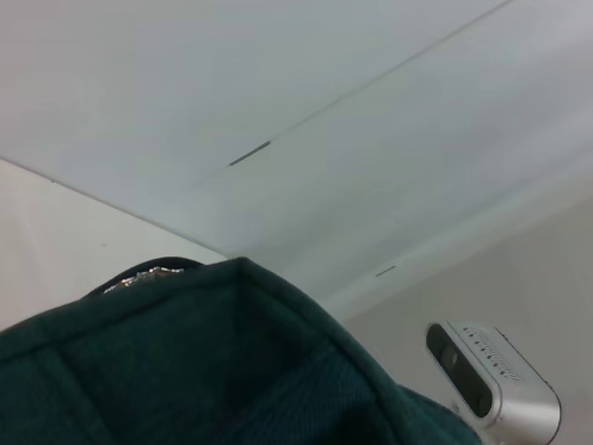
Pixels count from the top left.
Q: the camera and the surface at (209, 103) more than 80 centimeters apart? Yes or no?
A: no
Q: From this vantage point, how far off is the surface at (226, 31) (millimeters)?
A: 471 millimeters from the camera.
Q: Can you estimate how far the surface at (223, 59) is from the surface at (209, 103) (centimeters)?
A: About 5.1 centimeters apart.
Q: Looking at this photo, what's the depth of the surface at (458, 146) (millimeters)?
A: About 850 millimeters from the camera.
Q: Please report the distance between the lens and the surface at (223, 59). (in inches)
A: Estimated at 19.6 inches.
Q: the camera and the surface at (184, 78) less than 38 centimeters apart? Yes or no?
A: no
